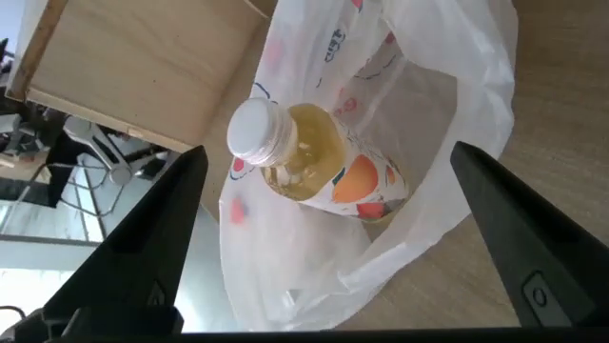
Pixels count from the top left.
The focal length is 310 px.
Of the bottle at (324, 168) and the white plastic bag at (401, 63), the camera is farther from the white plastic bag.
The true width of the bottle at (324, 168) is six centimetres.
